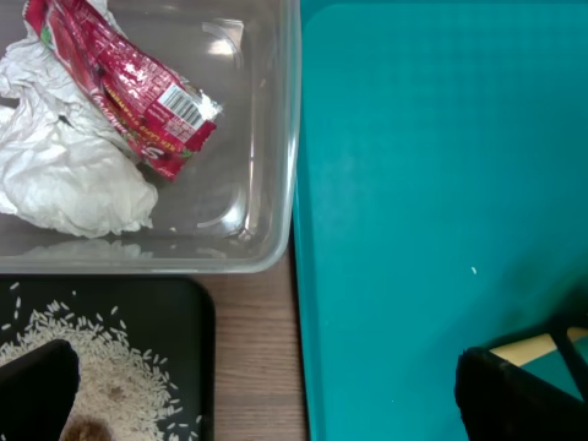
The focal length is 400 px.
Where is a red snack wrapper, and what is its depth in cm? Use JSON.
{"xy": [162, 114], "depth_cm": 26.2}
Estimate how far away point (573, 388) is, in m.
0.34
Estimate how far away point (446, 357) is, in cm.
31.9
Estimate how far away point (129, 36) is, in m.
0.28
